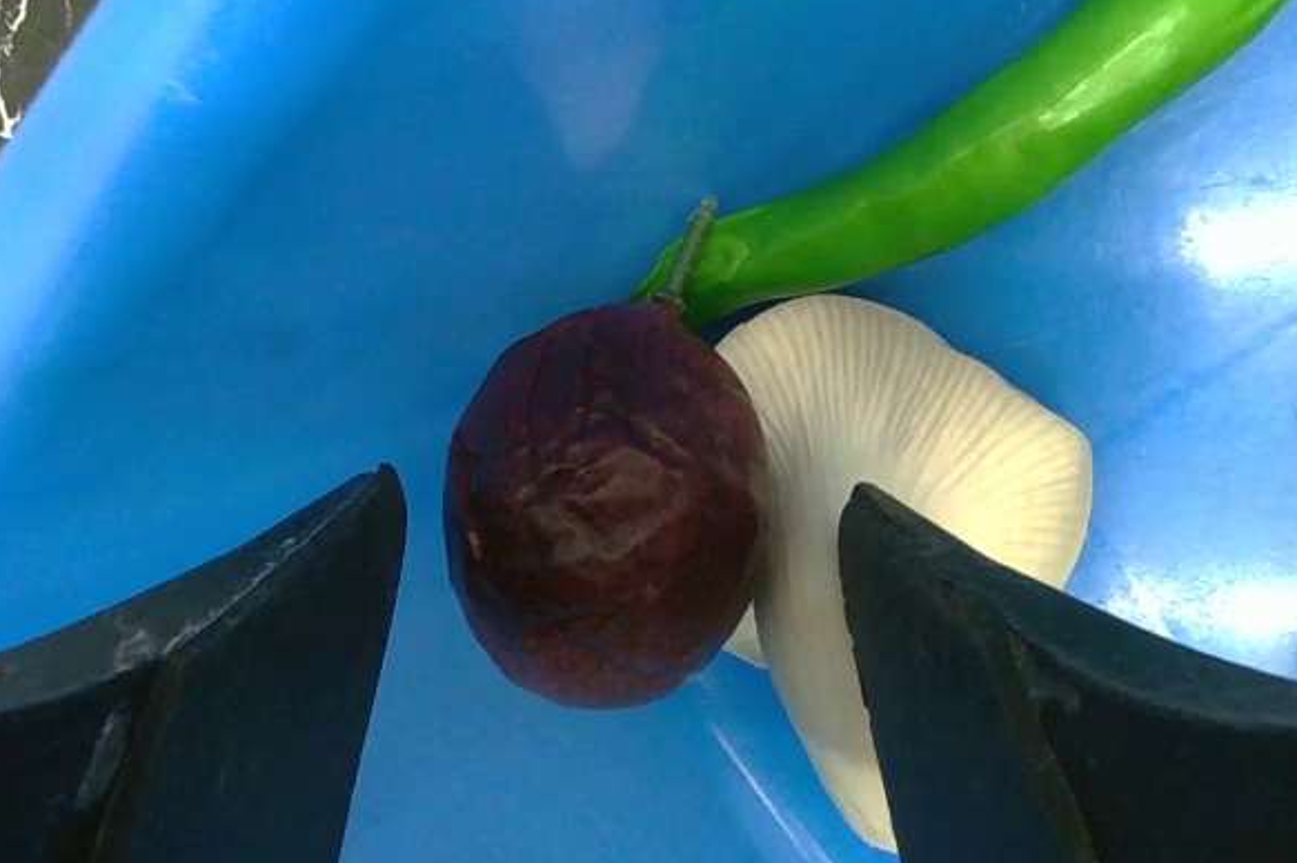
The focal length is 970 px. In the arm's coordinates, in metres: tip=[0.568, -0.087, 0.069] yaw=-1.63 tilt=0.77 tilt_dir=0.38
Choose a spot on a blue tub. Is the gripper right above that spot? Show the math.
Blue tub: at (192, 283)
Spot straight below the gripper: (617, 497)
Offset right in the image ≈ -0.021 m
Offset up in the image ≈ 0.038 m
Image right, in the arm's axes = (cos(yaw), sin(yaw)) = (cos(-1.63), sin(-1.63)) = (-0.059, -0.998)
Image up, in the arm's axes = (-sin(yaw), cos(yaw)) = (0.998, -0.059)
Move = offset right * image right + offset up * image up = -0.021 * (-0.059, -0.998) + 0.038 * (0.998, -0.059) = (0.039, 0.019) m
Target = tip + move = (0.568, -0.087) + (0.039, 0.019) = (0.607, -0.068) m
Length of the move = sqrt(0.039^2 + 0.019^2) = 0.043 m
Lined up (within 0.02 m)? 0.043 >= 0.02, so no
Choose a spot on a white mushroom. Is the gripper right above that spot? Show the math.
White mushroom: at (886, 412)
Spot straight below the gripper: (617, 497)
Offset right in the image ≈ 0.036 m
Offset up in the image ≈ 0.011 m
Image right, in the arm's axes = (cos(yaw), sin(yaw)) = (cos(-1.63), sin(-1.63)) = (-0.059, -0.998)
Image up, in the arm's axes = (-sin(yaw), cos(yaw)) = (0.998, -0.059)
Move = offset right * image right + offset up * image up = 0.036 * (-0.059, -0.998) + 0.011 * (0.998, -0.059) = (0.009, -0.037) m
Target = tip + move = (0.568, -0.087) + (0.009, -0.037) = (0.577, -0.124) m
Length of the move = sqrt(0.009^2 + (-0.037)^2) = 0.038 m
Lined up (within 0.02 m)? 0.038 >= 0.02, so no
